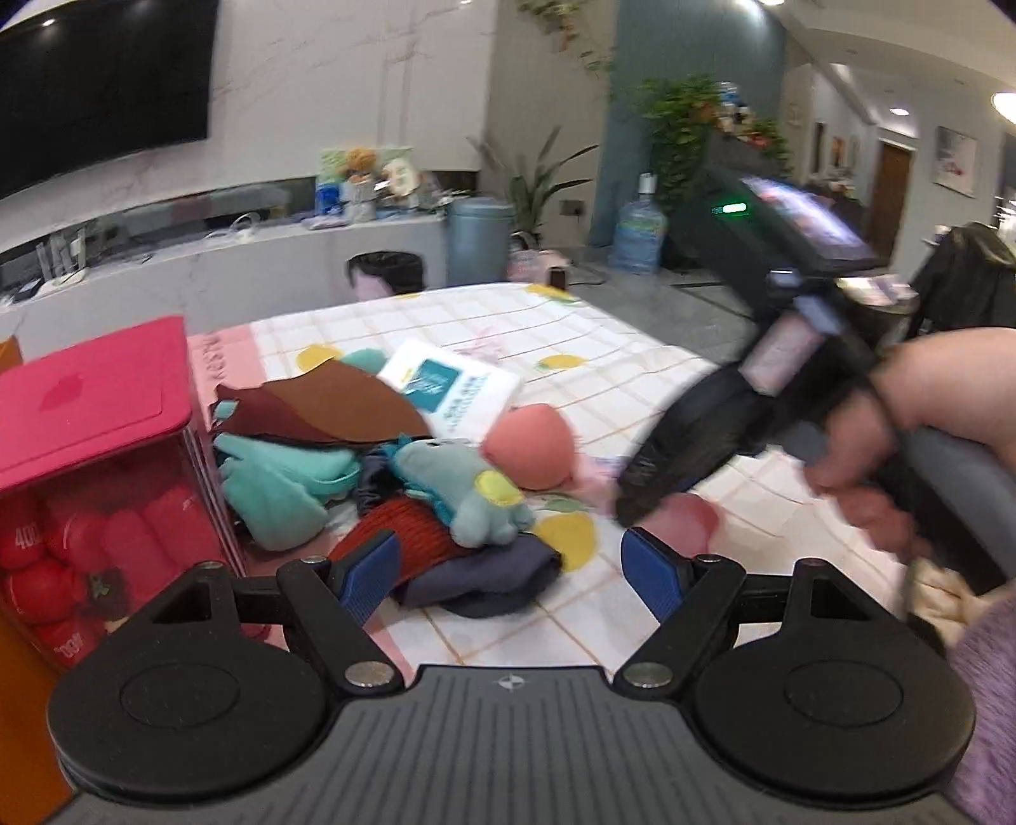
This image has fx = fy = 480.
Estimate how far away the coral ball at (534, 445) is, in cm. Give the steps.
Physical span ≈ 5.4 cm
Endpoints: (500, 417), (570, 475)
Span in pixels = √((570 - 500)² + (475 - 417)²) = 91 px
Depth = focal length × physical span / span in pixels = 480 × 5.4 / 91 = 28.5 cm
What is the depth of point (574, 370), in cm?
42.3
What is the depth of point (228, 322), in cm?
138.3
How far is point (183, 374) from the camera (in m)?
0.140
